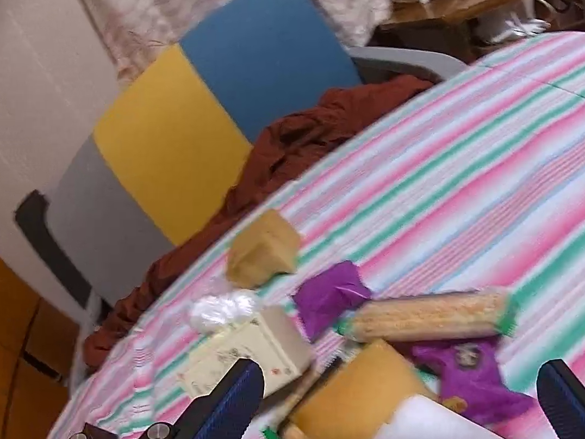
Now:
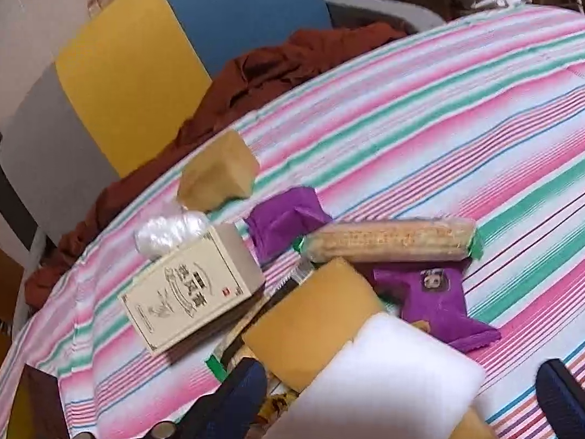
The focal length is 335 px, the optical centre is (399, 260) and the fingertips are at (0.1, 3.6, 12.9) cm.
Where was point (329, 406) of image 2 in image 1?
out of view
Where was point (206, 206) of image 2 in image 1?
[255, 282]
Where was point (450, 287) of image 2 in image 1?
[484, 362]
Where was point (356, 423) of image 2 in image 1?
out of view
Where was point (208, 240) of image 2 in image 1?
[256, 325]
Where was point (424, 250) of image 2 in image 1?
[456, 328]
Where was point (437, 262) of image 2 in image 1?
[470, 339]
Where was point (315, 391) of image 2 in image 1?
out of view
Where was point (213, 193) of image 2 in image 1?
[259, 271]
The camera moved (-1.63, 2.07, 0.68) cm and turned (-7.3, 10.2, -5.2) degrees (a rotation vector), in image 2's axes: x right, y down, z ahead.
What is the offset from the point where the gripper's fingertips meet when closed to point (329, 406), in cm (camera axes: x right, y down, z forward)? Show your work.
In image 1: out of view, so can't triangulate
Depth by eye ≈ 12.4 cm
Right of the camera ≈ -2.8 cm
Down from the camera ≈ 5.9 cm
From the fingertips = (right, down, depth) - fingertips = (-2.8, 5.9, 12.4) - (0.1, 3.6, 12.9) = (-2.9, 2.3, -0.5) cm
Between the fingers? no
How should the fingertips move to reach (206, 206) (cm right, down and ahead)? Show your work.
In image 1: (255, 282)
Lens distortion: too large to triangulate
Depth by eye ≈ 29.3 cm
Right of the camera ≈ -19.4 cm
Down from the camera ≈ -5.4 cm
From the fingertips = (right, down, depth) - fingertips = (-19.4, -5.4, 29.3) - (0.1, 3.6, 12.9) = (-19.5, -9.0, 16.4) cm
Between the fingers? no
